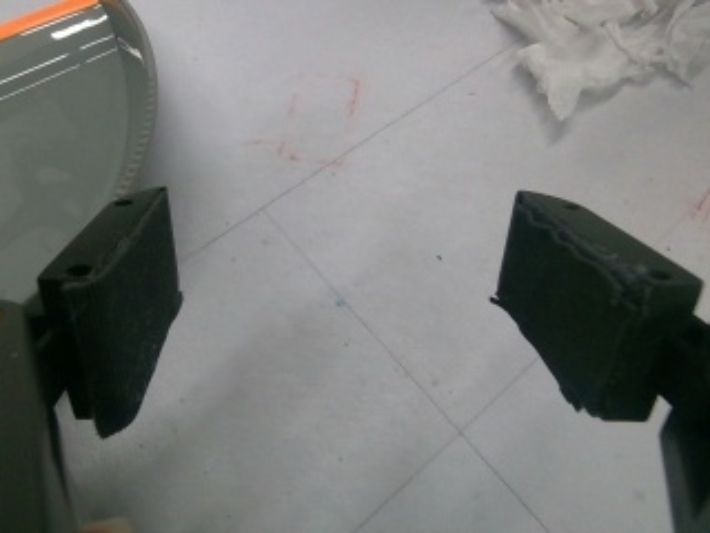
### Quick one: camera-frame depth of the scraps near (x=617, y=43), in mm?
About 206 mm.

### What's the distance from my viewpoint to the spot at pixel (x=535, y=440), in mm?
About 137 mm.

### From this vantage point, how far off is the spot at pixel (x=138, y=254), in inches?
About 3.3 in.

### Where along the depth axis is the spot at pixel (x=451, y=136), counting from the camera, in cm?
About 18.2 cm.

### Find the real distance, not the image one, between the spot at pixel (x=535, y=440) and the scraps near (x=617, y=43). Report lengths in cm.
About 16.5 cm.

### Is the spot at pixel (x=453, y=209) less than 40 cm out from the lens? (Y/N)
Y.

